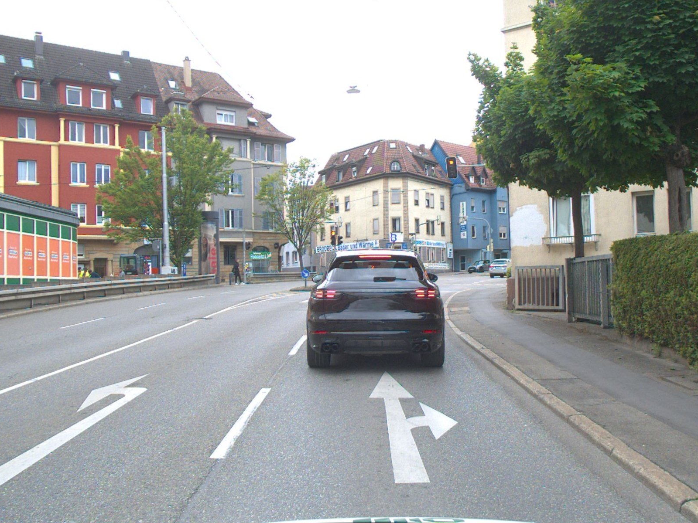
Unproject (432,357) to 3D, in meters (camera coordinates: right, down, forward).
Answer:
(1.16, 1.27, 9.77)

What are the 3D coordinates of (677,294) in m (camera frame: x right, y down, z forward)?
(4.11, 0.39, 8.68)

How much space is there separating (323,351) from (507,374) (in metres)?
2.46

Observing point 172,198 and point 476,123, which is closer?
point 476,123

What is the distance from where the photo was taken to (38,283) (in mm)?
28102

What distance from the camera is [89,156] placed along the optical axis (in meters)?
60.5

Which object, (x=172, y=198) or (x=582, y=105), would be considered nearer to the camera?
(x=582, y=105)

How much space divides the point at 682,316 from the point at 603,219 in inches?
379

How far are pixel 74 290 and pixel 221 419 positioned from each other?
21.9m

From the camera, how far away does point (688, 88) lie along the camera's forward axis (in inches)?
341

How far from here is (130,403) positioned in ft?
25.3

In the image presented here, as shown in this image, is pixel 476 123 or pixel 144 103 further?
pixel 144 103

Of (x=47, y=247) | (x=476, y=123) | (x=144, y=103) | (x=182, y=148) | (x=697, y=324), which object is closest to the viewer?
(x=697, y=324)

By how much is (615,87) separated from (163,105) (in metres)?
63.2

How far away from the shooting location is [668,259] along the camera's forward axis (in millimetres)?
9018

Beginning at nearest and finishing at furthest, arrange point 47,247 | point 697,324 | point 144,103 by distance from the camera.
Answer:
point 697,324
point 47,247
point 144,103

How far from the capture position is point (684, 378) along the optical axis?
26.1 ft

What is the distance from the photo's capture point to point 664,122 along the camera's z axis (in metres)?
8.90

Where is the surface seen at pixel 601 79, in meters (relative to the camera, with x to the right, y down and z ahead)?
(3.01, -2.07, 8.30)

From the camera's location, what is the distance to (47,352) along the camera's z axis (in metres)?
12.8

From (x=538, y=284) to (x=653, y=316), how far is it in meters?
9.25

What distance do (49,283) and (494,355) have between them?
2350cm

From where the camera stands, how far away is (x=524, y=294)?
18928mm
